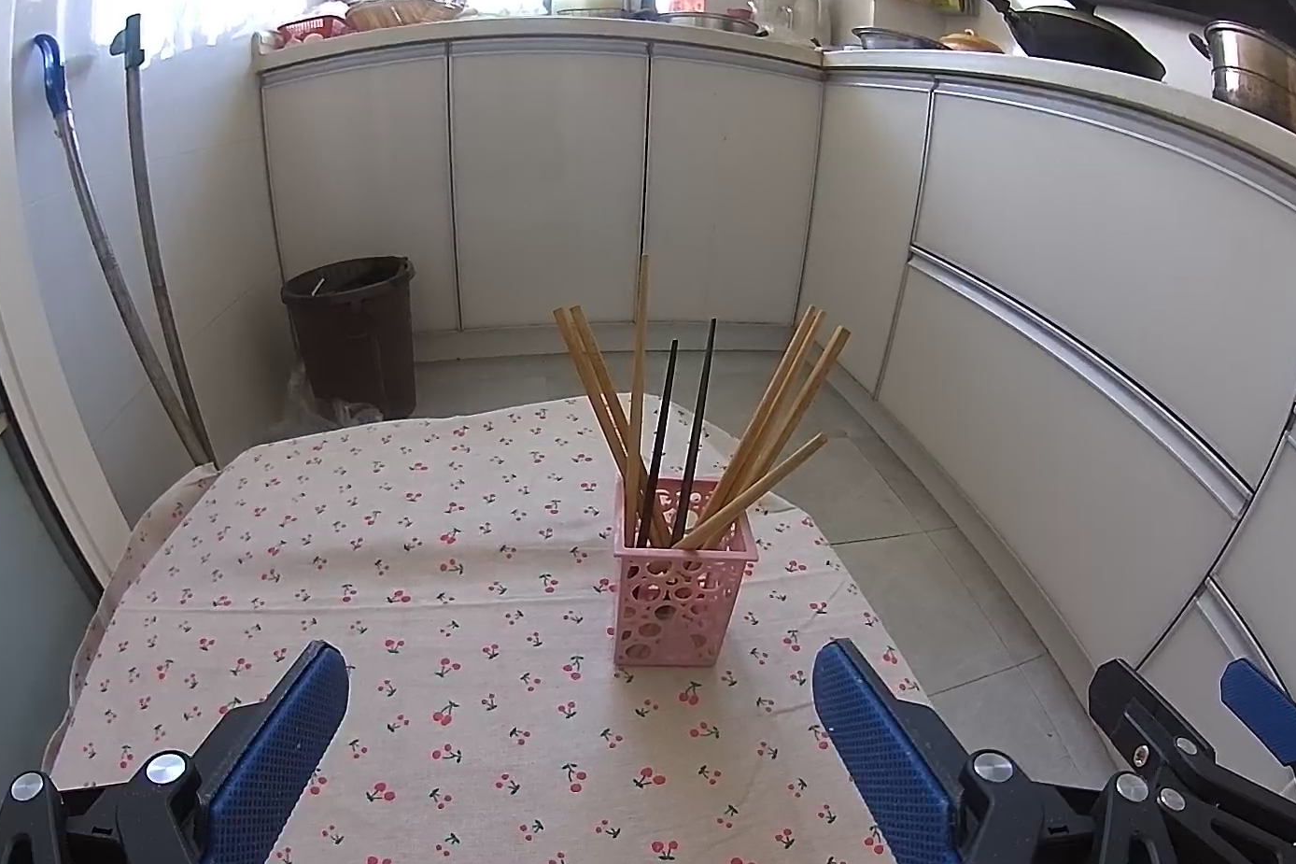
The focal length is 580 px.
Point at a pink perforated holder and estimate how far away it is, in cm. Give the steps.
Position in the image: (674, 597)
Endpoints: (618, 574), (744, 576)
Apparent size = √((744 - 618)² + (576 - 574)²) = 126 px
Physical size ≈ 7.0 cm
Depth = focal length · physical size / apparent size = 580 · 7.0 / 126 = 32.2 cm
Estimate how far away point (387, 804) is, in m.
0.274
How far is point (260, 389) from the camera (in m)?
0.990
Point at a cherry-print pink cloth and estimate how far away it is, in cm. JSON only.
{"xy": [658, 842], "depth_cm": 26.3}
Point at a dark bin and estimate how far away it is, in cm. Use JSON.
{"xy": [347, 310], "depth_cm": 89.9}
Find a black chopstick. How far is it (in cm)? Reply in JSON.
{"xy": [684, 496], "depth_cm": 34.6}
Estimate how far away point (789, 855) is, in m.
0.251
